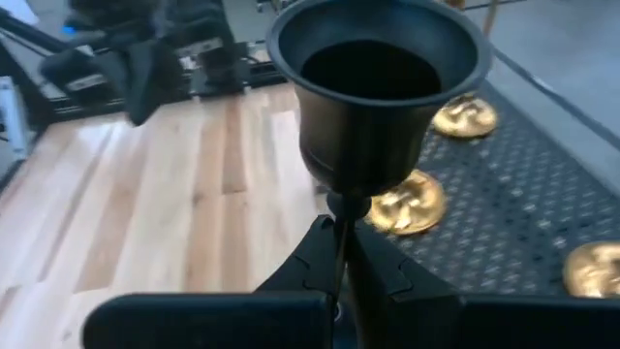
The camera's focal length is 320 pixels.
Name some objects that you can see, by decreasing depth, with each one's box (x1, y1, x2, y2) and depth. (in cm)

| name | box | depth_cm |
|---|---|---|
| shiny gold dish | [433, 94, 498, 138] | 29.9 |
| black perforated mat | [388, 84, 620, 295] | 24.1 |
| shiny gold dish | [366, 170, 446, 235] | 23.9 |
| shiny gold dish | [564, 241, 620, 298] | 19.1 |

